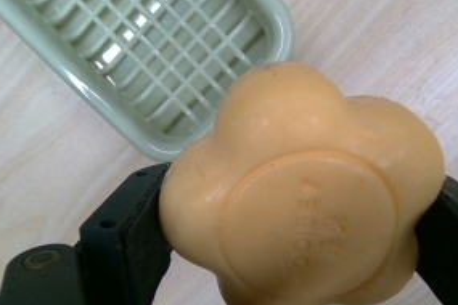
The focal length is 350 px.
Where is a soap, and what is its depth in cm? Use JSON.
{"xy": [301, 193], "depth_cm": 7.2}
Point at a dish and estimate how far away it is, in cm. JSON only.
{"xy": [156, 61], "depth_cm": 16.9}
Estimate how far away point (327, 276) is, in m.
0.08
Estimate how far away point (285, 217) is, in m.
0.07
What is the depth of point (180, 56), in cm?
16.8
